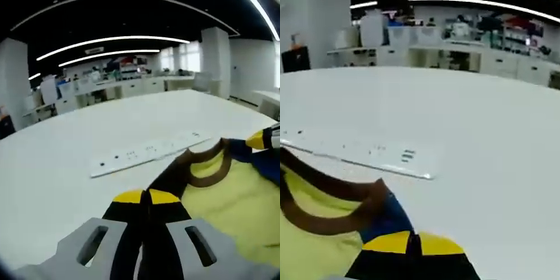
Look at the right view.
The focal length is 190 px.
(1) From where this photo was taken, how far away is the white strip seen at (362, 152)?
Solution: 24.3 cm
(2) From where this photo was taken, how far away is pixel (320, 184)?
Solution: 16.6 cm
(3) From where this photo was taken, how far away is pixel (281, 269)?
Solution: 9.4 cm
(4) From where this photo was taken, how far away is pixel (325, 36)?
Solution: 223.7 cm
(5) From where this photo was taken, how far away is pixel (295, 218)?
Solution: 14.0 cm
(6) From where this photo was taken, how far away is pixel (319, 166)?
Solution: 21.3 cm
